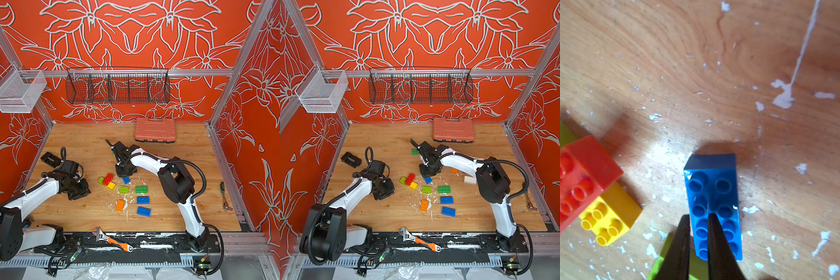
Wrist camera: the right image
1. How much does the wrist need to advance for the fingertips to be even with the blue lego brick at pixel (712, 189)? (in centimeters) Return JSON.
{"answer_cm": 1.1}
